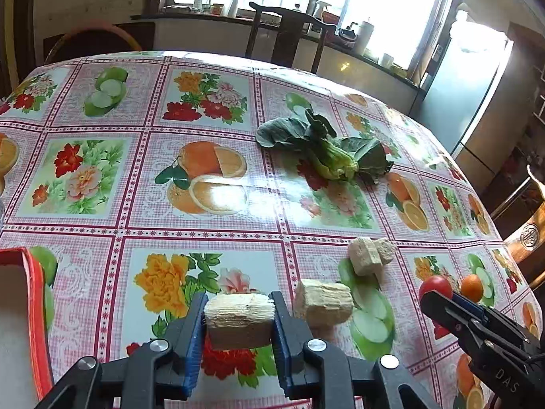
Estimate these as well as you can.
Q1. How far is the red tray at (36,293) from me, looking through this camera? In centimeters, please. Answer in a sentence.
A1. The estimated depth of the red tray at (36,293) from the camera is 9.9 centimeters.

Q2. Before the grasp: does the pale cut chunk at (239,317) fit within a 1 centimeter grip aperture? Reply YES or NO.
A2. NO

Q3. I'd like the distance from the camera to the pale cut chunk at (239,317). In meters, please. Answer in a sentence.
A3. Seen from the camera, the pale cut chunk at (239,317) lies at a depth of 0.100 meters.

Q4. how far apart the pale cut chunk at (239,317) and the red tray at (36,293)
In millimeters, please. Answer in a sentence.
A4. Measured in 3D, the distance from the pale cut chunk at (239,317) to the red tray at (36,293) is 112 millimeters.

